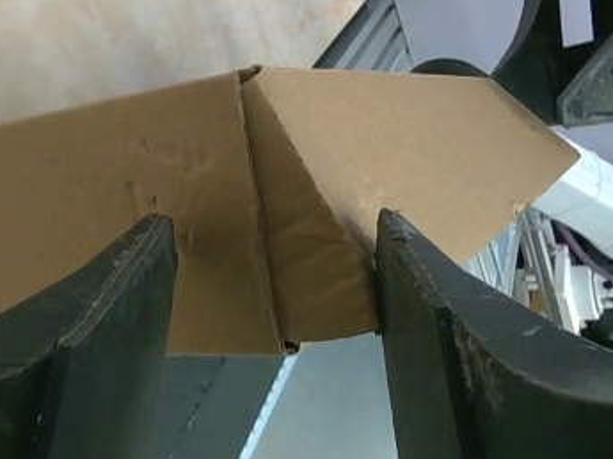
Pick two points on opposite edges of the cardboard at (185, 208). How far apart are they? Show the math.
True span ≈ 5.8 cm
Edges: (162, 90), (215, 353)
Span in pixels = √((215 - 162)² + (353 - 90)²) = 268 px
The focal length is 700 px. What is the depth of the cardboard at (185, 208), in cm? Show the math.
Distance from the camera = focal length · true span / span in pixels = 700 · 5.8 / 268 = 15.1 cm
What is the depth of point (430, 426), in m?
0.09
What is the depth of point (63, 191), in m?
0.17
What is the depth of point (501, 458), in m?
0.07
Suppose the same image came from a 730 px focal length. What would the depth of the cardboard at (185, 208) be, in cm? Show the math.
Distance from the camera = focal length · true span / span in pixels = 730 · 5.8 / 268 = 15.8 cm
